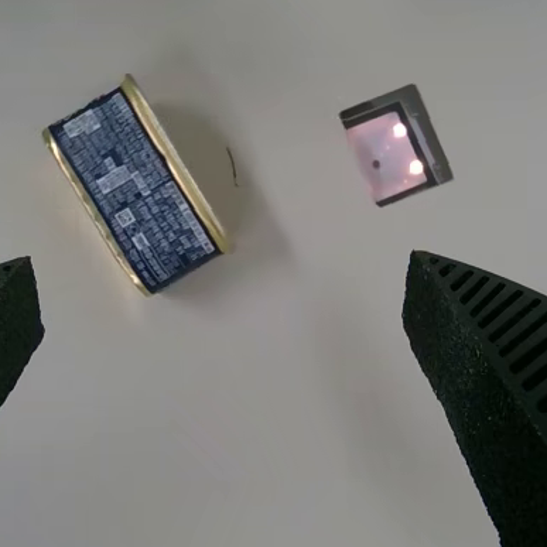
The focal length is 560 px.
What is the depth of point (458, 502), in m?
0.323
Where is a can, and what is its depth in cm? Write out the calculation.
Pixel: (147, 207)
Edge pixels: (86, 105), (187, 273)
Span in the image = sqrt((187 - 86)**2 + (273 - 105)**2) = 196 px
Real span ~ 9.3 cm
Distance from the camera = focal length * real span / span in the image = 560 * 9.3 / 196 = 26.6 cm
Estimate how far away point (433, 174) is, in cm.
33.1
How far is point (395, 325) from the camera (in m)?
0.324
